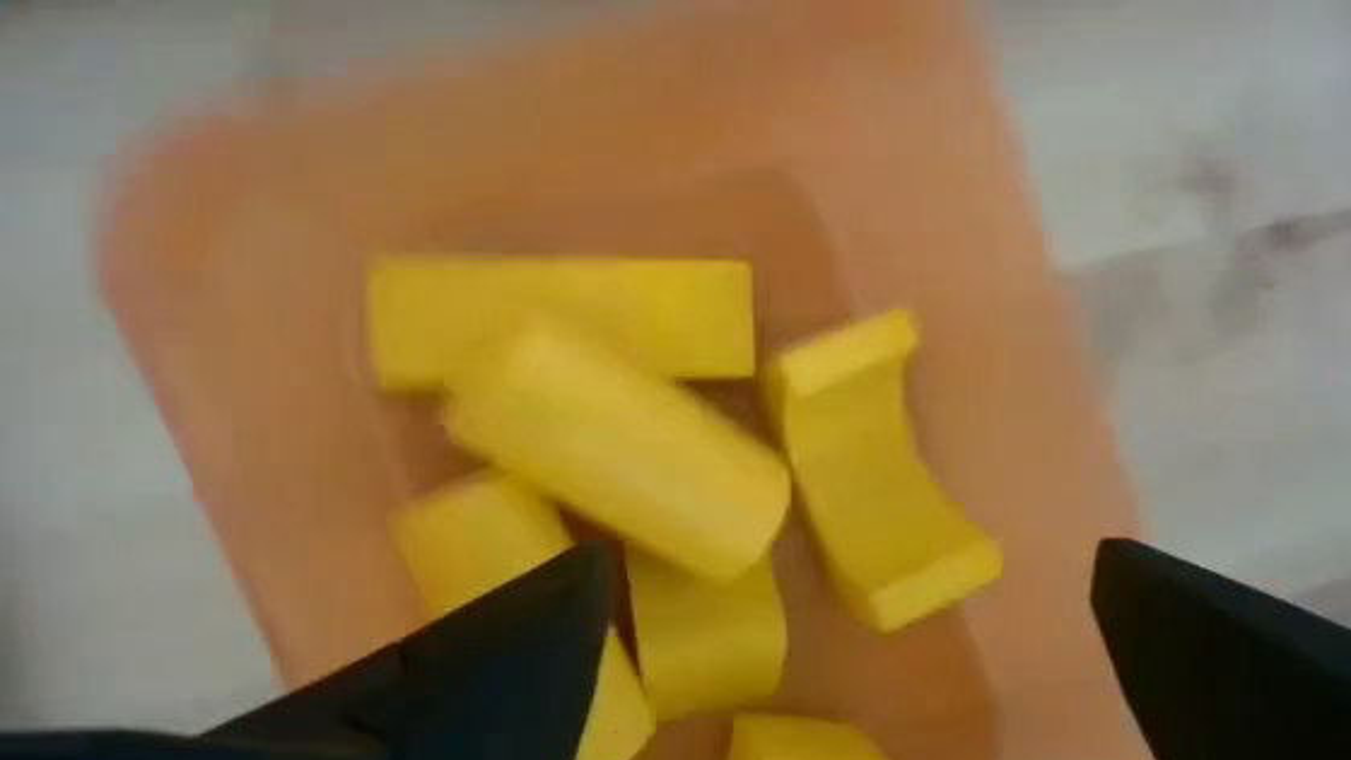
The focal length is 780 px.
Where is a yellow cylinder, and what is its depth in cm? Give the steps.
Location: (570, 418)
Opposite edges: (474, 364), (776, 531)
Size in pixels = √((776 − 474)² + (531 − 364)²) = 345 px
Real size ≈ 6.2 cm
Depth = focal length × real size / size in pixels = 780 × 6.2 / 345 = 14.0 cm
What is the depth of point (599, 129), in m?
0.173
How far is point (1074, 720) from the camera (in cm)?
20.5
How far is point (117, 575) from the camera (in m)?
0.152
